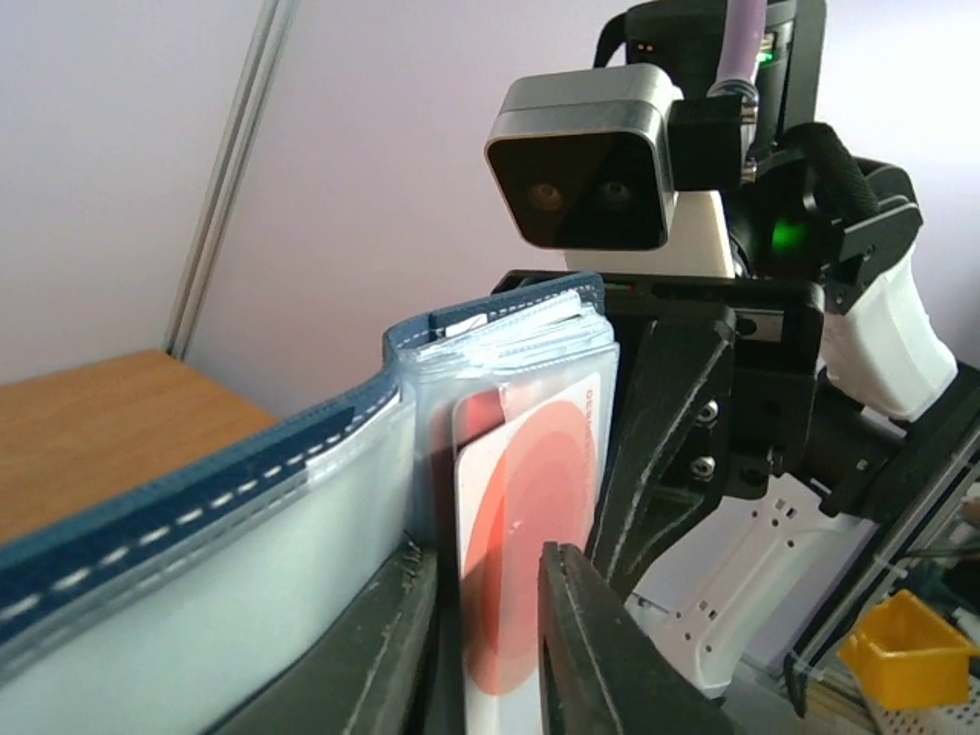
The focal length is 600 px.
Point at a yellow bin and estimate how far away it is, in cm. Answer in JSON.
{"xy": [907, 657], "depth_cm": 71.9}
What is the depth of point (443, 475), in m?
0.085
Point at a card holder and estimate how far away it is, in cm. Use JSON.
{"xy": [155, 608], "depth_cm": 5.1}
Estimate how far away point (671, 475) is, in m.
0.178
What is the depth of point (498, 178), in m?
0.156
